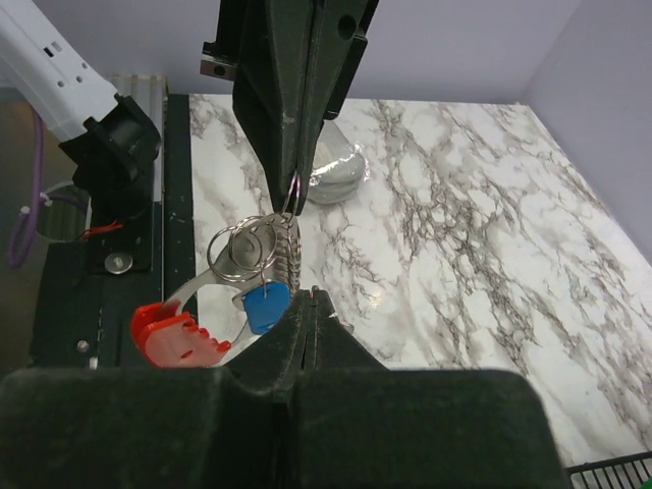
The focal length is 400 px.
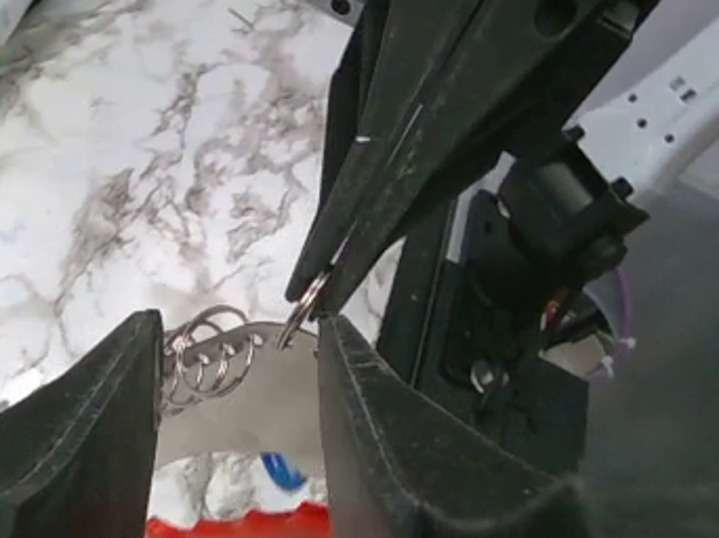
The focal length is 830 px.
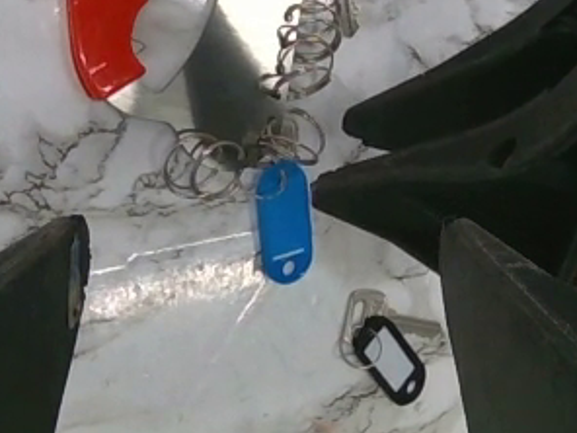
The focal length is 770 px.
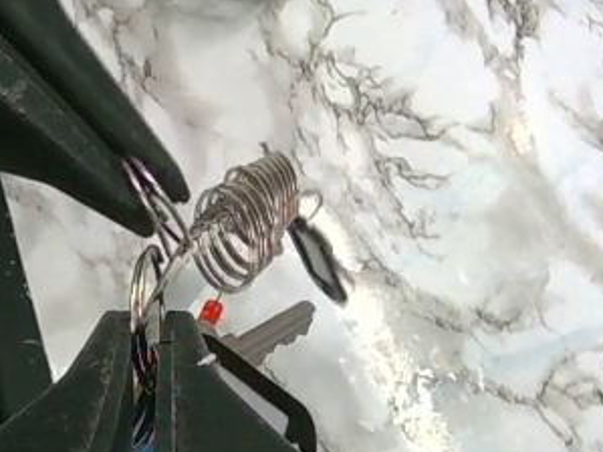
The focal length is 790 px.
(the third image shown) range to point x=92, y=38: 24.7 centimetres
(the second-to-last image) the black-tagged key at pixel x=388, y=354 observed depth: 33.2 centimetres
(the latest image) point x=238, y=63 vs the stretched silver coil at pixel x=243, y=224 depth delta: 28.4 centimetres
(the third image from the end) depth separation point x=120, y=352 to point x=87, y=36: 51.8 centimetres
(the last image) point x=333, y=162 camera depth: 41.8 centimetres
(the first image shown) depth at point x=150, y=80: 67.4 centimetres
